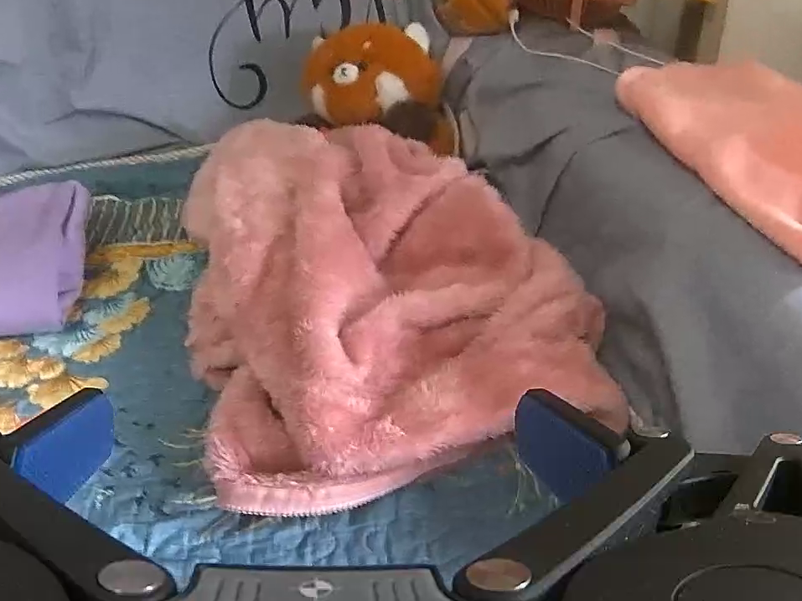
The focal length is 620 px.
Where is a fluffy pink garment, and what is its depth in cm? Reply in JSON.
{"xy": [384, 301], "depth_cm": 42.8}
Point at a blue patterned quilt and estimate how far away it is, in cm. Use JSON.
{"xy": [147, 470], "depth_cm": 40.4}
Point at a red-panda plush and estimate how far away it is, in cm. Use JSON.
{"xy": [369, 77], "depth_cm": 62.9}
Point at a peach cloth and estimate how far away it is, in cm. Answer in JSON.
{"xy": [769, 161], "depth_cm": 39.9}
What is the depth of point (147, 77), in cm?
72.3
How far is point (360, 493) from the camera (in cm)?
36.2
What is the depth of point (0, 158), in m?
0.719
